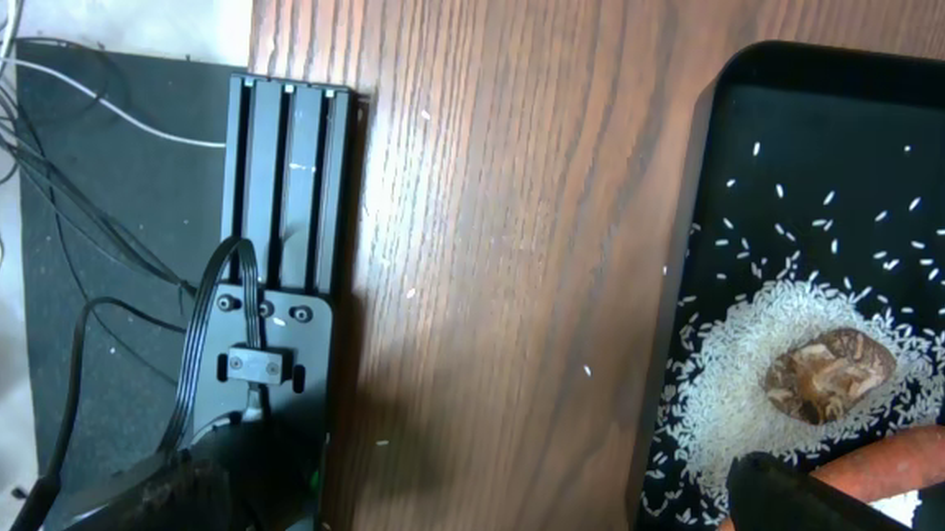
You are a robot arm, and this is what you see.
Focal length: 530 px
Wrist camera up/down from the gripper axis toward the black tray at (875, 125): up
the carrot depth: 277 mm
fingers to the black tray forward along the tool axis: 213 mm
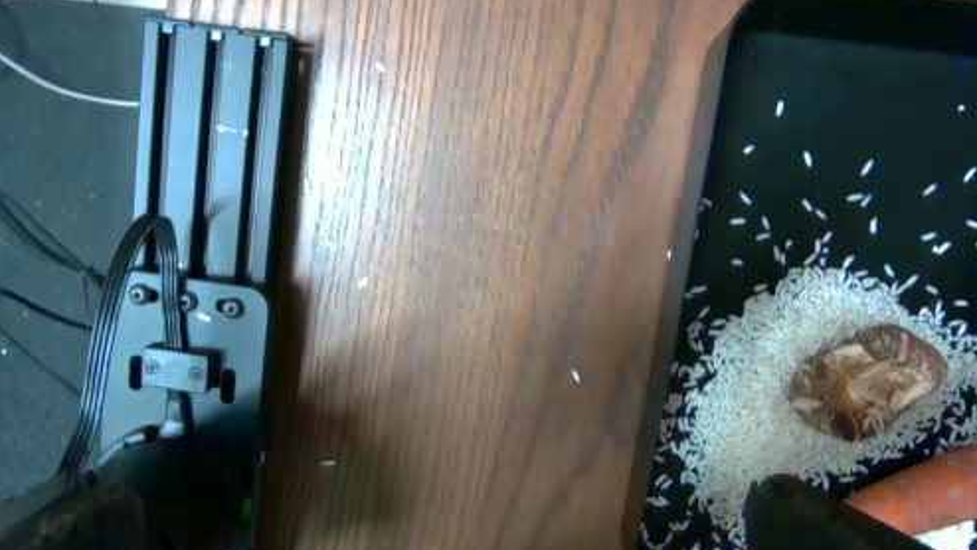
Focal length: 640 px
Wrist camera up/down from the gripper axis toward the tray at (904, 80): up
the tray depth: 269 mm
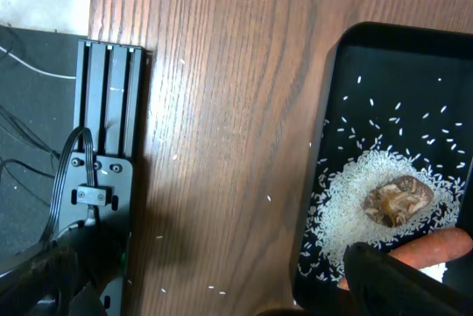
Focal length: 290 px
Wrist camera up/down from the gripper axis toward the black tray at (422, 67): up
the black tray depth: 271 mm
